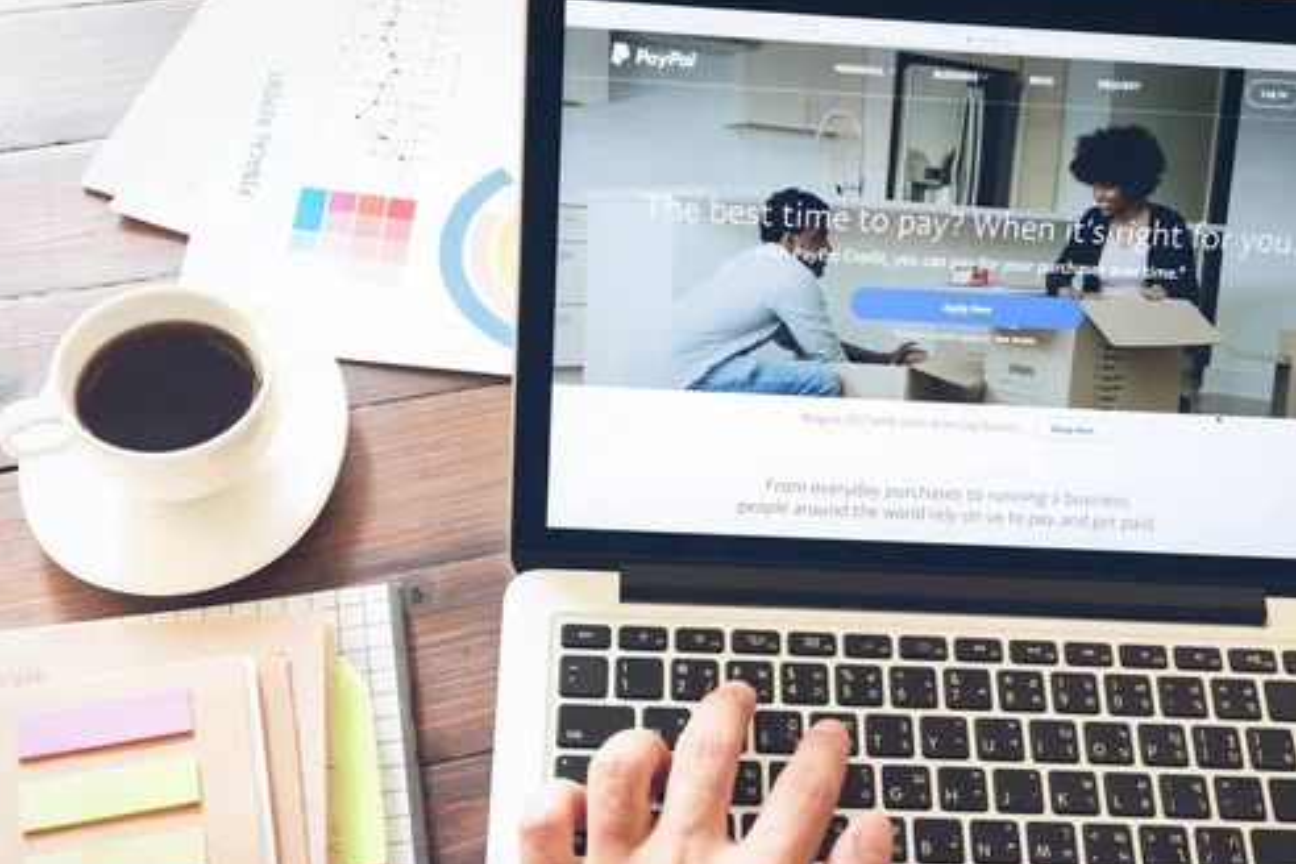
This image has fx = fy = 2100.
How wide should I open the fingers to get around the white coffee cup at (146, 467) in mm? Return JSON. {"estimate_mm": 97}
